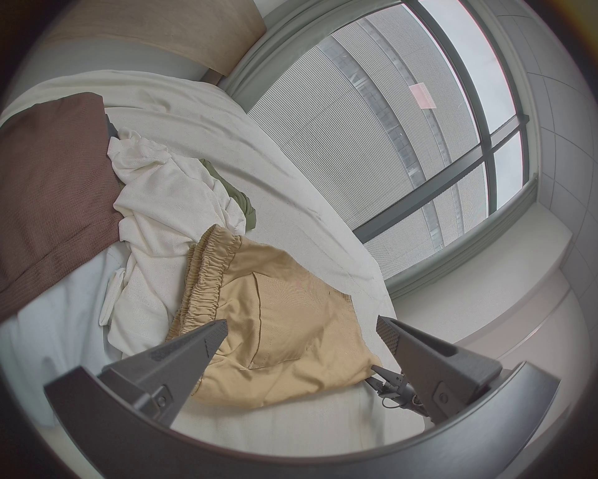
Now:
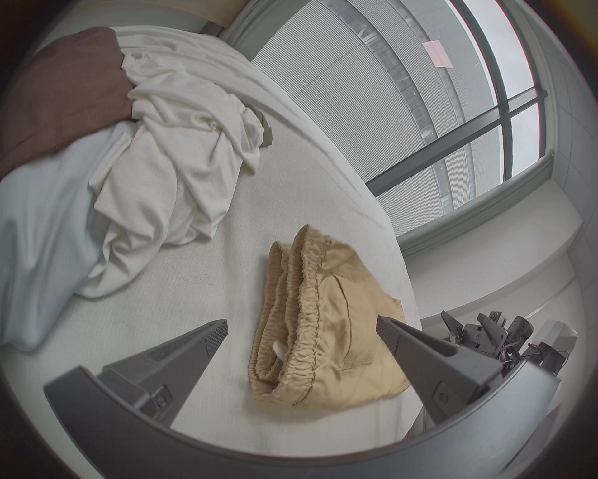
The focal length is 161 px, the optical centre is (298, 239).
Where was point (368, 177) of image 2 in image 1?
[358, 223]
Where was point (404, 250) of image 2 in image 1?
[393, 292]
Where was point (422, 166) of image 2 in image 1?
[411, 210]
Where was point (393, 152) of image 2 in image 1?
[382, 198]
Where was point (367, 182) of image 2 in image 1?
[356, 228]
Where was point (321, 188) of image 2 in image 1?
[305, 257]
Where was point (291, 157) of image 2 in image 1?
[276, 230]
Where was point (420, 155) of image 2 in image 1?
[408, 199]
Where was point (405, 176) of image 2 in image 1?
[394, 221]
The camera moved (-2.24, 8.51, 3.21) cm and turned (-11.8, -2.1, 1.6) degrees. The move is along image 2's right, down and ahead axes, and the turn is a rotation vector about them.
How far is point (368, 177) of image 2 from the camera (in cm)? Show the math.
In image 1: (358, 223)
Lens distortion: too large to triangulate
Estimated depth ~ 128.2 cm
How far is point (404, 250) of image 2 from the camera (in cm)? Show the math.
In image 1: (393, 292)
Lens distortion: too large to triangulate
Estimated depth ~ 168.9 cm
